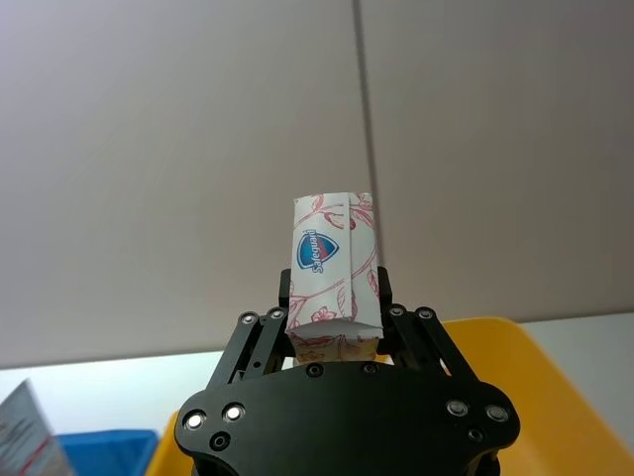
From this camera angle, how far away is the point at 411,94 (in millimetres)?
413

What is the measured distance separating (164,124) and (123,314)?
0.959 ft

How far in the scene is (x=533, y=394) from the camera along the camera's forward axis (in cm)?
36.6

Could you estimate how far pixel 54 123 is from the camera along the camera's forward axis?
0.436m

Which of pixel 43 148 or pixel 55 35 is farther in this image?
pixel 43 148

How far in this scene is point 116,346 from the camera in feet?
1.944

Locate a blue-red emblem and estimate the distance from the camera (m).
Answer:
(322, 251), 0.148 m

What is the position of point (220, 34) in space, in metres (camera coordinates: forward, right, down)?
(0.394, -0.101, -0.206)

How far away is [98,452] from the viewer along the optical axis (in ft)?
1.257

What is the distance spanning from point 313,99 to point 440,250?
0.801 feet

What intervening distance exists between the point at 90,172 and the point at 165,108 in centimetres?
12.5

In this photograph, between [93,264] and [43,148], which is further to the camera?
[93,264]

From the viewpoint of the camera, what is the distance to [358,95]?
418 mm

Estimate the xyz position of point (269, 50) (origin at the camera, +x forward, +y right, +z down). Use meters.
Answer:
(0.400, -0.051, -0.192)

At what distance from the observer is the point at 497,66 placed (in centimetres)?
40.2

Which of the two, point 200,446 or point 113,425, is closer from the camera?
point 200,446

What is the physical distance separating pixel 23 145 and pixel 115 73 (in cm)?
14.7

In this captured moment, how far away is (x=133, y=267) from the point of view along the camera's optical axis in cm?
51.8
